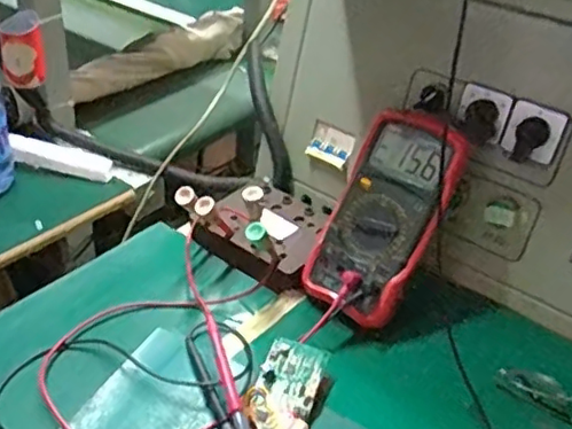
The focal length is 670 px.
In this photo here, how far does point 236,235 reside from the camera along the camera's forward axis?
69.3cm

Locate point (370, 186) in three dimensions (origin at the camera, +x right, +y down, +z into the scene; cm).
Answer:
(8.1, -2.7, 64.2)

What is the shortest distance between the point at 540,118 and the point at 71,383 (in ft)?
1.541

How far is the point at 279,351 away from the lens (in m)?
0.573

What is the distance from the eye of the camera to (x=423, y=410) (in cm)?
56.0

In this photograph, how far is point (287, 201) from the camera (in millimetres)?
763

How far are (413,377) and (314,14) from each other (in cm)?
39.7

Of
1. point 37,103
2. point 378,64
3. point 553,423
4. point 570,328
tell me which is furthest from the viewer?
point 37,103

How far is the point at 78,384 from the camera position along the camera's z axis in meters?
0.553

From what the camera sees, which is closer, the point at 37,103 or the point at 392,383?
the point at 392,383

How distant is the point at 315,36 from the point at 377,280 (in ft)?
0.949

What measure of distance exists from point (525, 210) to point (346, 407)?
0.252m

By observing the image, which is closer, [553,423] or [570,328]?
[553,423]

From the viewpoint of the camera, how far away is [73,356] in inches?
22.87

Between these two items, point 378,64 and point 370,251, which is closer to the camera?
point 370,251

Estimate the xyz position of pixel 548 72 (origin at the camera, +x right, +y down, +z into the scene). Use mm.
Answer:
(230, -124, 596)

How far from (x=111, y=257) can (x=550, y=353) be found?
0.446 m

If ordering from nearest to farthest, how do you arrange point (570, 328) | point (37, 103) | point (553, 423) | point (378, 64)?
point (553, 423) → point (570, 328) → point (378, 64) → point (37, 103)

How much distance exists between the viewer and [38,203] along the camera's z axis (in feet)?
2.708

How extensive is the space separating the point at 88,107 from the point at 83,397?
605 mm

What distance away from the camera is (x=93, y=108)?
40.93 inches

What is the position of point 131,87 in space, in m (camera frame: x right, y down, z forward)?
(-0.254, -0.208, 1.088)

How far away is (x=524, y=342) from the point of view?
0.652m
